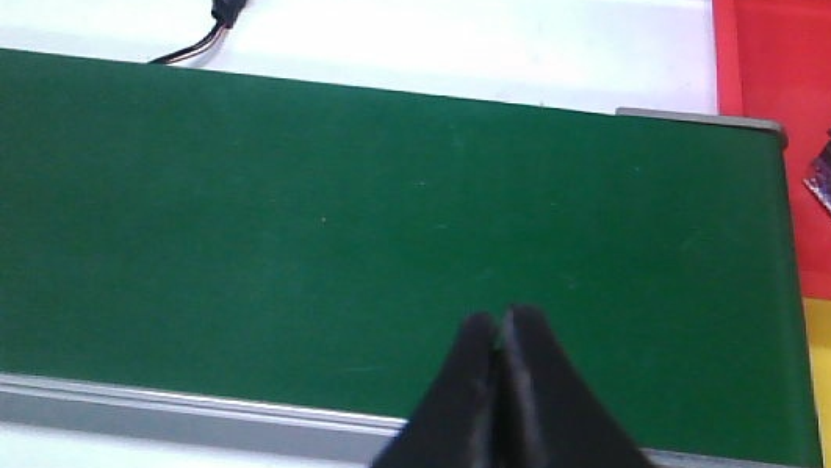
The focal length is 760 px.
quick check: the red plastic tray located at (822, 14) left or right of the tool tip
right
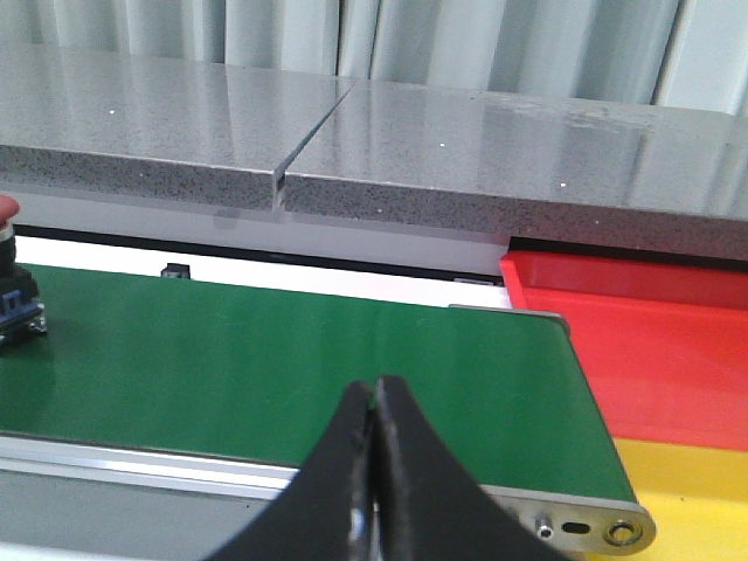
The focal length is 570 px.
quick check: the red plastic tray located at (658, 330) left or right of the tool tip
right
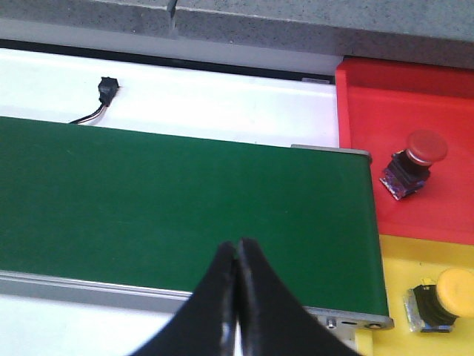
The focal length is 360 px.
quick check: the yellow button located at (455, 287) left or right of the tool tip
right
